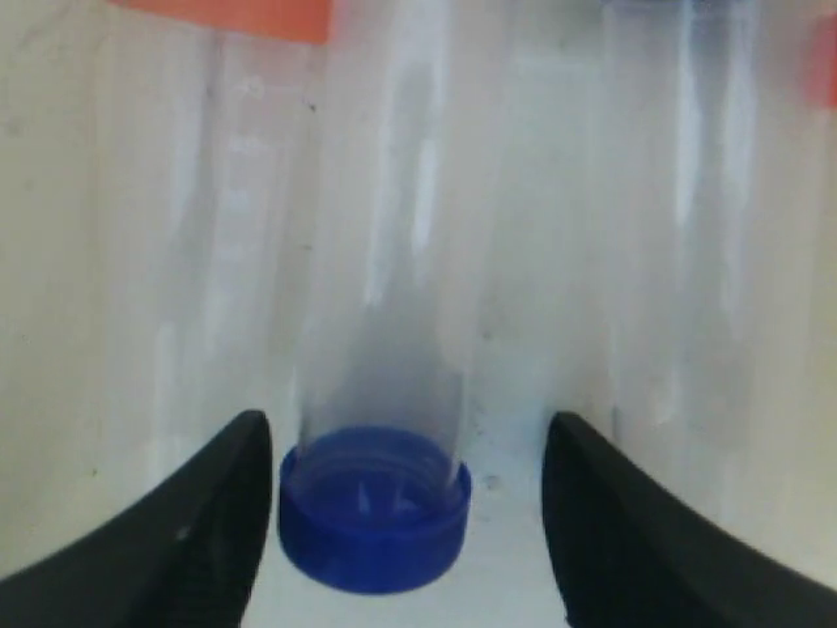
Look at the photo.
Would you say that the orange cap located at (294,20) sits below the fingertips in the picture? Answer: no
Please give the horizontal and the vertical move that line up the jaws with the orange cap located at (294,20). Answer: left by 1.9 centimeters / up by 7.6 centimeters
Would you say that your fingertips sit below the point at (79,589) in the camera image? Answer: no
